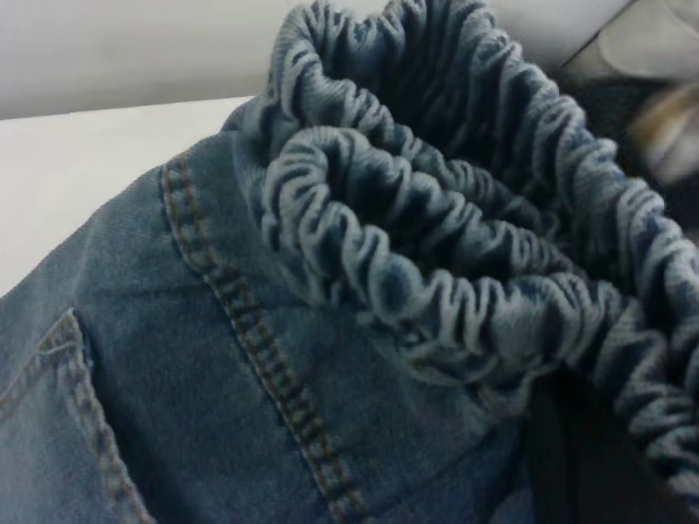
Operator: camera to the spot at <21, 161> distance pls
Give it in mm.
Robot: 339 millimeters
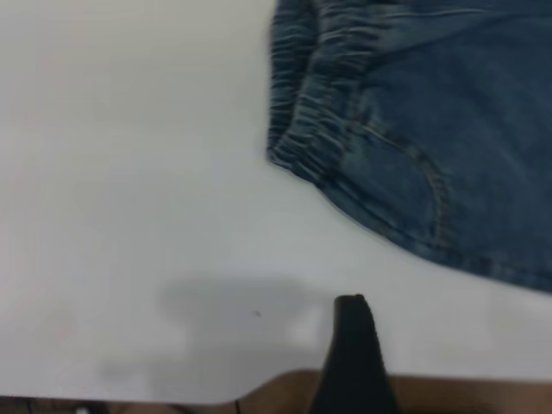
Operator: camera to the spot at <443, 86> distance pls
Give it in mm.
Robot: 376 millimeters
